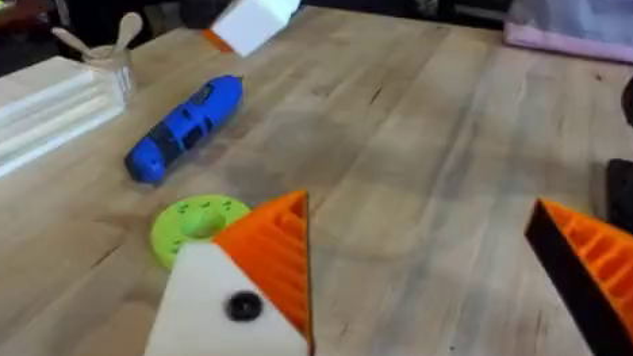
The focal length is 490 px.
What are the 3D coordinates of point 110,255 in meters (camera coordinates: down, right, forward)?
(0.065, -0.175, 0.411)

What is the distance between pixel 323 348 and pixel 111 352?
0.146 m

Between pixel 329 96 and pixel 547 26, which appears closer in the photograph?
pixel 329 96

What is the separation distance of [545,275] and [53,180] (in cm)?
47.2

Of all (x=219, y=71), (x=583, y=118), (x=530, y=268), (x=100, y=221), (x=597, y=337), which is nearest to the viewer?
(x=597, y=337)

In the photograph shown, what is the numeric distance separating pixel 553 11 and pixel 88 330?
76.8 cm

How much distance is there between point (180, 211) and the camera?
0.429 metres

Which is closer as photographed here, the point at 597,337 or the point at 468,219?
the point at 597,337

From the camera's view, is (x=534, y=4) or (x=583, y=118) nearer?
(x=583, y=118)

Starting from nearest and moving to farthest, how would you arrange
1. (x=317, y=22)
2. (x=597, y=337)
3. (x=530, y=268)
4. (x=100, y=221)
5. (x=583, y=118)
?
(x=597, y=337) → (x=530, y=268) → (x=100, y=221) → (x=583, y=118) → (x=317, y=22)

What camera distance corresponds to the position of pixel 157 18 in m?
2.310

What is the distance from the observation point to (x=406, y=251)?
421 mm

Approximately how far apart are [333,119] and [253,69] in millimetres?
192

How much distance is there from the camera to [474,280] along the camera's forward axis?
39.4 centimetres

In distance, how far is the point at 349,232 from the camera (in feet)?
1.443

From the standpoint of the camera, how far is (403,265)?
1.331 ft

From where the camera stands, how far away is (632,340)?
0.115m

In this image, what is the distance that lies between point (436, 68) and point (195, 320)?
0.703m

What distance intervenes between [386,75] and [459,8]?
1228 mm

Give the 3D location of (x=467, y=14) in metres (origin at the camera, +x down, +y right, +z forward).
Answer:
(-0.585, 0.539, 1.796)

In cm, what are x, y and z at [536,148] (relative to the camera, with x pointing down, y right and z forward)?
(-3.3, 24.7, 56.3)

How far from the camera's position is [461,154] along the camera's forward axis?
0.548m

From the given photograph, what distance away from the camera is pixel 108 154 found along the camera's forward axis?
1.769ft
